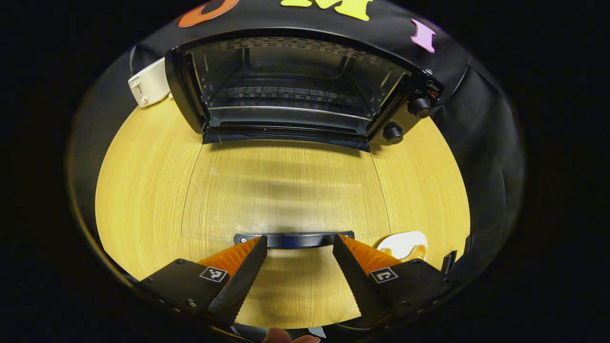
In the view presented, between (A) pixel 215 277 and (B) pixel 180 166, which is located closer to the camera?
(A) pixel 215 277

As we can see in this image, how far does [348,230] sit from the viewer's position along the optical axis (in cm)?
19.3

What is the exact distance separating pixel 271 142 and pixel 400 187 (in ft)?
0.796

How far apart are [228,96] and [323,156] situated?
7.89 inches

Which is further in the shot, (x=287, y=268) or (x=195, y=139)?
(x=195, y=139)

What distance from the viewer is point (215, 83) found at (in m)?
0.154

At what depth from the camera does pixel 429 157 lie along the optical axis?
0.957 feet

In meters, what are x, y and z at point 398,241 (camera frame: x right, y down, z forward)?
(0.151, 0.119, 0.187)

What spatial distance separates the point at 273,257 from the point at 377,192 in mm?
191

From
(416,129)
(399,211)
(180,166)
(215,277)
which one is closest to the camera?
(215,277)

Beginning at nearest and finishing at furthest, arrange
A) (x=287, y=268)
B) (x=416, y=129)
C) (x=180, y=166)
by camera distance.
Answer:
(x=287, y=268), (x=180, y=166), (x=416, y=129)

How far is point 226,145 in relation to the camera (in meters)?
0.216

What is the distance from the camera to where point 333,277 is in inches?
6.16

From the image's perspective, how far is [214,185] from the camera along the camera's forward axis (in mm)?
189

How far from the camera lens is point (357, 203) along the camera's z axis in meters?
0.213

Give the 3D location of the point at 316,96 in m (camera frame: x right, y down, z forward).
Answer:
(0.024, -0.161, 0.240)

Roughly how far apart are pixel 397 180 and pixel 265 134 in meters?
0.242

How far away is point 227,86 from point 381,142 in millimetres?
281

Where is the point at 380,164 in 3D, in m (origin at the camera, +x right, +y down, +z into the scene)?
(0.138, -0.023, 0.251)

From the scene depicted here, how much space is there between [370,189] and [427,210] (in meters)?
0.161

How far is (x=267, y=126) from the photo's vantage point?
0.657ft

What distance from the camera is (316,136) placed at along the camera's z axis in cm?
21.8

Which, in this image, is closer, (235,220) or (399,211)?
(235,220)
